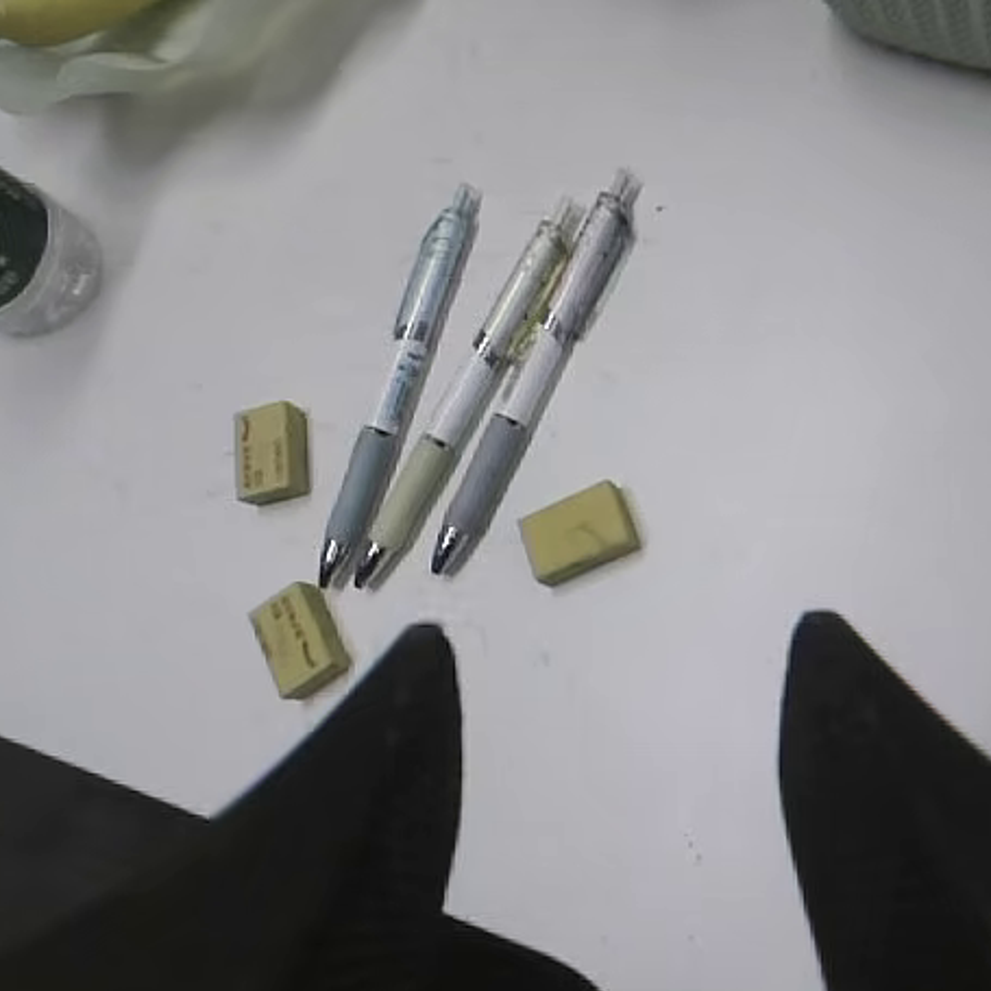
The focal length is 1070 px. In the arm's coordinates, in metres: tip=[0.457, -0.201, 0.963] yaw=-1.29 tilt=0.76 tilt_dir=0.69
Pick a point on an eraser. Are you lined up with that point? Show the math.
Eraser: at (586, 532)
Going straight down, the gripper lands at: (849, 739)
Error right in the image ~ -0.070 m
Error up in the image ~ 0.059 m
Image right, in the arm's axes = (cos(yaw), sin(yaw)) = (cos(-1.29), sin(-1.29)) = (0.277, -0.961)
Image up, in the arm's axes = (-sin(yaw), cos(yaw)) = (0.961, 0.277)
Move = error right * image right + error up * image up = -0.070 * (0.277, -0.961) + 0.059 * (0.961, 0.277) = (0.037, 0.084) m
Target = tip + move = (0.457, -0.201) + (0.037, 0.084) = (0.494, -0.117) m
Distance to move = sqrt(0.037**2 + 0.084**2) = 0.092 m
Lined up (within 0.02 m)? 0.092 >= 0.02, so no
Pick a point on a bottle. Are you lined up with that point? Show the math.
Bottle: at (14, 260)
Going straight down, the gripper lands at: (849, 739)
Error right in the image ~ -0.276 m
Error up in the image ~ 0.169 m
Image right, in the arm's axes = (cos(yaw), sin(yaw)) = (cos(-1.29), sin(-1.29)) = (0.277, -0.961)
Image up, in the arm's axes = (-sin(yaw), cos(yaw)) = (0.961, 0.277)
Move = error right * image right + error up * image up = -0.276 * (0.277, -0.961) + 0.169 * (0.961, 0.277) = (0.086, 0.312) m
Target = tip + move = (0.457, -0.201) + (0.086, 0.312) = (0.543, 0.111) m
Distance to move = sqrt(0.086**2 + 0.312**2) = 0.324 m
Lined up (within 0.02 m)? 0.324 >= 0.02, so no
